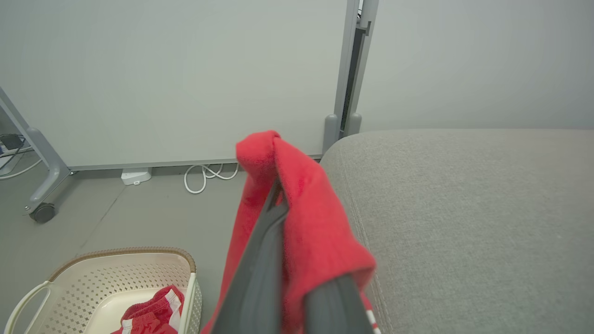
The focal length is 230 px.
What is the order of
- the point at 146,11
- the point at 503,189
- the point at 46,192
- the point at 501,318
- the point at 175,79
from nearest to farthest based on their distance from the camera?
1. the point at 501,318
2. the point at 503,189
3. the point at 146,11
4. the point at 175,79
5. the point at 46,192

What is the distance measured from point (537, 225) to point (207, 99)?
72.6cm

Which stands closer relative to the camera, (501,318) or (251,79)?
(501,318)

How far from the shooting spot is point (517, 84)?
683mm

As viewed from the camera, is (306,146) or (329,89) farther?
(306,146)

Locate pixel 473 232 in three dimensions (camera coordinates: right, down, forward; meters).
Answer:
(0.204, 0.077, 0.252)

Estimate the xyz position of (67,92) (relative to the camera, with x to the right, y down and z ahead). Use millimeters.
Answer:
(-641, -205, 607)

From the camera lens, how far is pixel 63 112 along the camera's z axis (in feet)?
2.11

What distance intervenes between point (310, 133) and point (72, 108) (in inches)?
28.38

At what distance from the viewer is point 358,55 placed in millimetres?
615

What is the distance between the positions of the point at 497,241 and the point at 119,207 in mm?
947

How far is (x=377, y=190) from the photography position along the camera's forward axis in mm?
323

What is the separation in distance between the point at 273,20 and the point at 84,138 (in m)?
0.70

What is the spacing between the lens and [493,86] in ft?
2.25

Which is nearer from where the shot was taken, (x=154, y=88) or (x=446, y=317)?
(x=446, y=317)

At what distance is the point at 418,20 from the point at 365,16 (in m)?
0.14

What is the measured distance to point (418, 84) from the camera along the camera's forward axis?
2.211 ft

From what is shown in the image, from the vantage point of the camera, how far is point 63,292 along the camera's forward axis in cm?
42.4

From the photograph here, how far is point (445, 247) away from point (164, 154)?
0.82 meters

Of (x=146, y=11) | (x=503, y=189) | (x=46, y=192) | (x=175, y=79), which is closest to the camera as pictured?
(x=503, y=189)

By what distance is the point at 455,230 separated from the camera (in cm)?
25.6

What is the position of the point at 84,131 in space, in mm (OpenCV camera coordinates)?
(-663, -107, 689)

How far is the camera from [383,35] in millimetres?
581
